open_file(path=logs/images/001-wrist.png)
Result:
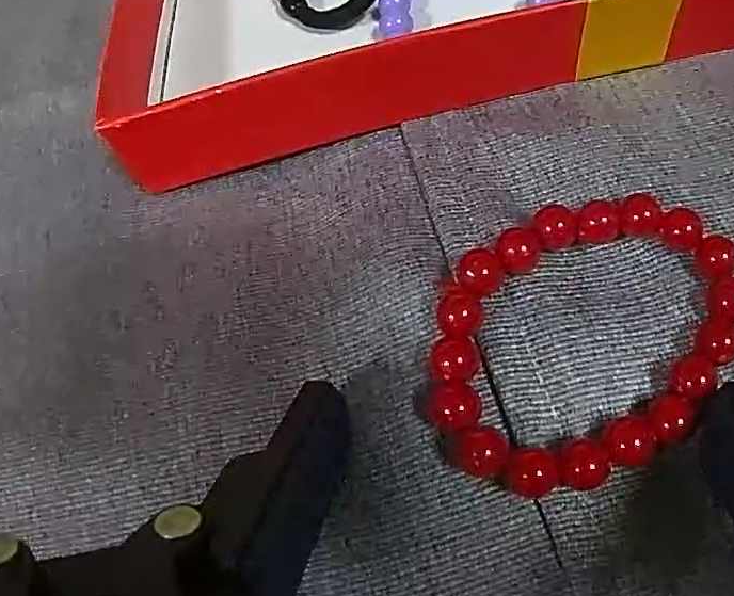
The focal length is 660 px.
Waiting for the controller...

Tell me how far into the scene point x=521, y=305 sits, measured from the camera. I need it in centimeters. Maybe 13.1 centimetres.
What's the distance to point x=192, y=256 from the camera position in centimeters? Somewhere near 15.9 centimetres.
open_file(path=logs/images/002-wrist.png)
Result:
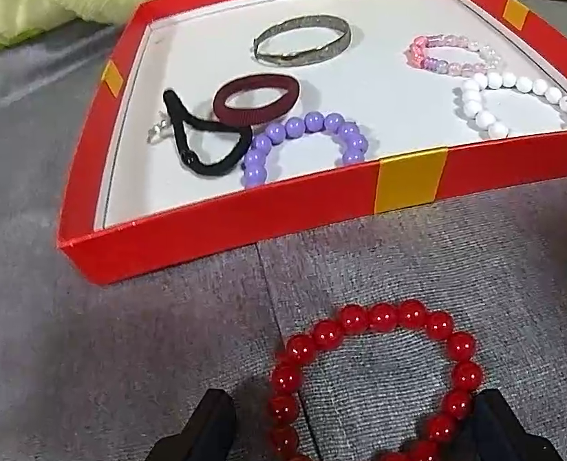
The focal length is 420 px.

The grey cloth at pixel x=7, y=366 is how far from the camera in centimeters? Roughly 14.5 centimetres from the viewpoint.
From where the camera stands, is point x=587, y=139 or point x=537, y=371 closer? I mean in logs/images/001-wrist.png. That's point x=537, y=371.
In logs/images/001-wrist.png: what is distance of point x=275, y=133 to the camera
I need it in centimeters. I'd say 16.0 centimetres.
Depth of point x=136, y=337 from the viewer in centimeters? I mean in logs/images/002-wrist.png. I'd estimate 14.5 centimetres.
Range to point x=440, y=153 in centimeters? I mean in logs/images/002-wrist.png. 14.0 centimetres, roughly.
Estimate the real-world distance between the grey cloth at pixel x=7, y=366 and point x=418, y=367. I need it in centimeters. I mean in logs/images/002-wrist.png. My estimate is 16.3 centimetres.
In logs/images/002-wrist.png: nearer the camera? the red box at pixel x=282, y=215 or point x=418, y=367 Point x=418, y=367.
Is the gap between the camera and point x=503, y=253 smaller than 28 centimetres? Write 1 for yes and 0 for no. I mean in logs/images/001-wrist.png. 1
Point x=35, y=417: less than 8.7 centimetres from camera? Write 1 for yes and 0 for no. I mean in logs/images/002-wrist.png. 0
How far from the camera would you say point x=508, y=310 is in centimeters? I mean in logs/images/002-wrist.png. Somewhere near 12.5 centimetres.
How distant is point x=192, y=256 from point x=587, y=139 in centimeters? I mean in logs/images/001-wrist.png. approx 10.1 centimetres
